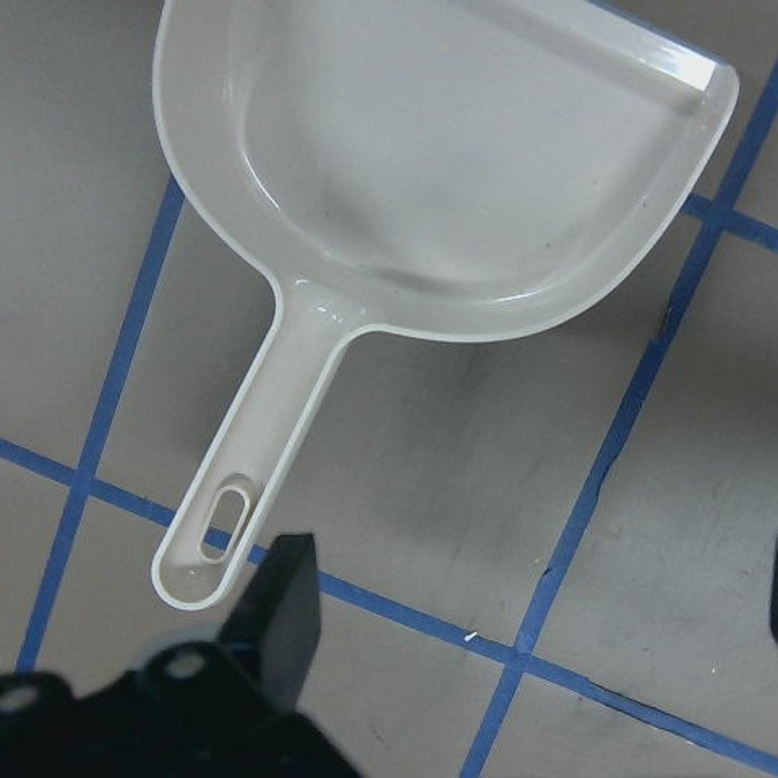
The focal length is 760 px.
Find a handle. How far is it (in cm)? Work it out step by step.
Position in the image: (237, 482)
Endpoints: (186, 608), (325, 288)
Apparent span = √((325 − 186)² + (608 − 288)²) = 349 px
True span ≈ 13.3 cm
Distance from the camera = focal length × true span ÷ apparent span = 760 × 13.3 ÷ 349 = 29.0 cm
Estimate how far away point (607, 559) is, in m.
0.377
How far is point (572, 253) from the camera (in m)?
0.352
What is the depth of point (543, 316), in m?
0.317
